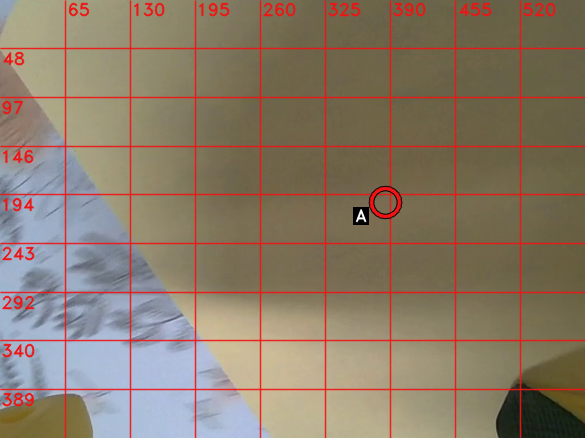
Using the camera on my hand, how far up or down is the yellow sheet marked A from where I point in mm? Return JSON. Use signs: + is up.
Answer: {"up_mm": 41}
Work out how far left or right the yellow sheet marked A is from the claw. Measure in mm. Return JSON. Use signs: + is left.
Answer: {"left_mm": -18}
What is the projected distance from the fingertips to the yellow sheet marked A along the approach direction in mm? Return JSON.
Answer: {"value_mm": 19}
